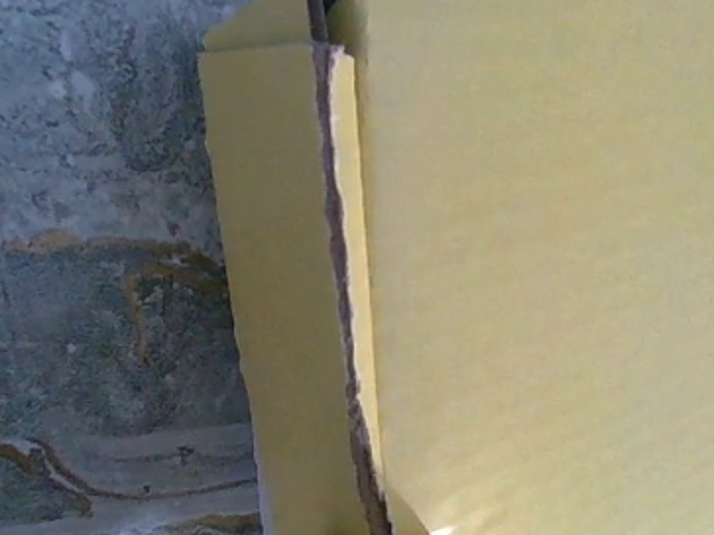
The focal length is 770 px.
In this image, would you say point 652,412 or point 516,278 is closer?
point 516,278

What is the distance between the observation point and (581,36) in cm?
8.8

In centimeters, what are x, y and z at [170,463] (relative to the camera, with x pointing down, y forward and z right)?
(2.7, 10.4, -2.5)

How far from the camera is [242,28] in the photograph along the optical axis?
3.32 inches

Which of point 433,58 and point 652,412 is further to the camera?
point 652,412

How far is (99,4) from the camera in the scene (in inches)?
3.52

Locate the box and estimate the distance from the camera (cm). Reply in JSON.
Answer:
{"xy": [650, 305], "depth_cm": 10.5}

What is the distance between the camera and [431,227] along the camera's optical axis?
82mm

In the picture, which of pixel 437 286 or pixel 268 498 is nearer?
pixel 437 286

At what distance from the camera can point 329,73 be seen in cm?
7.1

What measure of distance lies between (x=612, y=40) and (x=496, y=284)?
3.1 cm

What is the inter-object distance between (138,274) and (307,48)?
0.040m

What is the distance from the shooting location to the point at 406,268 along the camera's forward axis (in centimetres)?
8.1

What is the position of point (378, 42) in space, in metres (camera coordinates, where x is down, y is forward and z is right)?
(-0.021, 0.074, 0.002)

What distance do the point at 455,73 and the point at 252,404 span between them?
5.2 centimetres

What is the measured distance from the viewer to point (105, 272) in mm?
95

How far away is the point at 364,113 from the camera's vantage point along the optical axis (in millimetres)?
75

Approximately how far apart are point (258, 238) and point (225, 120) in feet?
0.047
